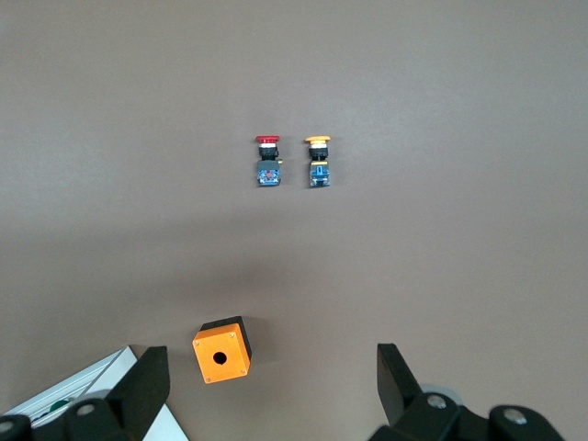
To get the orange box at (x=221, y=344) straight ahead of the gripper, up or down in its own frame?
down
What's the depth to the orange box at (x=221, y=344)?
565 mm
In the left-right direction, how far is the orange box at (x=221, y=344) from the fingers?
left by 104 mm
